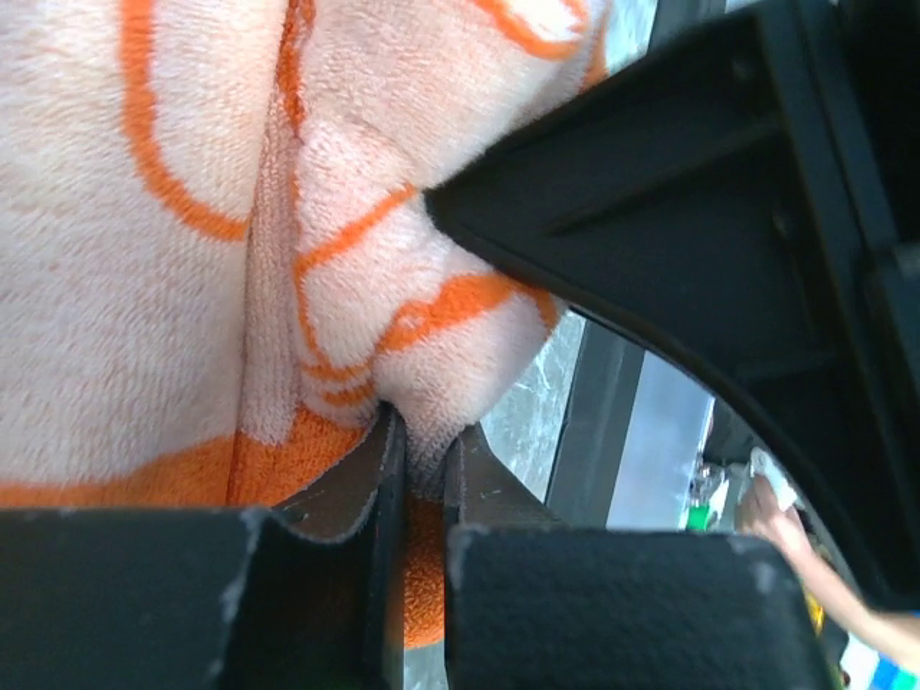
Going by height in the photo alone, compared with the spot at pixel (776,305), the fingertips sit lower.
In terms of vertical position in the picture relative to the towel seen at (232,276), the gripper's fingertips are further down.
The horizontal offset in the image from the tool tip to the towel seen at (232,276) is 4.1 centimeters to the left.
